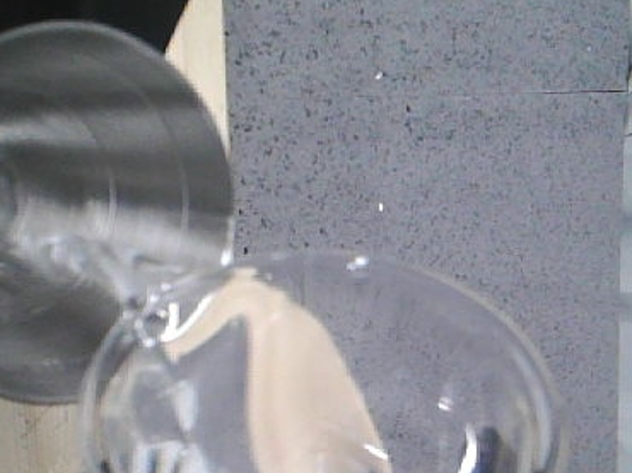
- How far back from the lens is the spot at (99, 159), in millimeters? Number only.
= 112
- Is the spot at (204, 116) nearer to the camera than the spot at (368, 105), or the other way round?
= spot at (204, 116)
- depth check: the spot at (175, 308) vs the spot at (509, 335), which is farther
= spot at (509, 335)
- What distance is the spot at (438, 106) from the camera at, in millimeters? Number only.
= 400
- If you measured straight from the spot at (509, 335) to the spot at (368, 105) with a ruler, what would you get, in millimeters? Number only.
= 118
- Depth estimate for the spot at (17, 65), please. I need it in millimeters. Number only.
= 96
